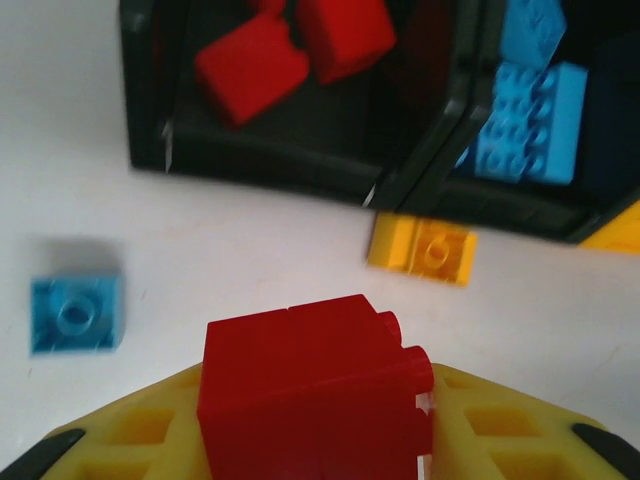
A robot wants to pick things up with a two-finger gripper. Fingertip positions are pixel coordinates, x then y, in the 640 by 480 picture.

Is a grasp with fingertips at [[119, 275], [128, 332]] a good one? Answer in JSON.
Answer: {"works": false, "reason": "too_narrow"}

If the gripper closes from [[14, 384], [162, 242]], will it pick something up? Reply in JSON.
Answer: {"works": true}

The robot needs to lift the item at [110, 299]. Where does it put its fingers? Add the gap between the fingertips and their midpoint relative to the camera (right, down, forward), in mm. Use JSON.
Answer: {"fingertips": [[16, 311], [150, 305]], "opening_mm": 55, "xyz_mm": [-107, 32, 179]}

